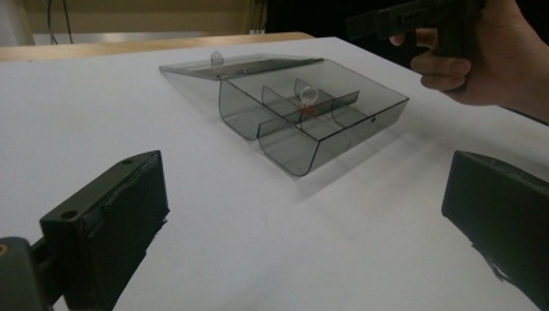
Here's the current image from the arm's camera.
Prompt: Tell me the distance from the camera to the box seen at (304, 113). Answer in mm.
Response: About 294 millimetres

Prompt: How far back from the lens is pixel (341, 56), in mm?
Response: About 569 millimetres

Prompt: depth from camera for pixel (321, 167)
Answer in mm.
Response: About 262 millimetres

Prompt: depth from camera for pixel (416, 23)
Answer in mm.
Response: About 252 millimetres

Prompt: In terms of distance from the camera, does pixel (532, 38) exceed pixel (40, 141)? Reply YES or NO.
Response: YES

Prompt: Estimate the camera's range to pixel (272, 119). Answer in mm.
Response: About 236 millimetres

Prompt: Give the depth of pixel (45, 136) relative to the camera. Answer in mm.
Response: About 221 millimetres

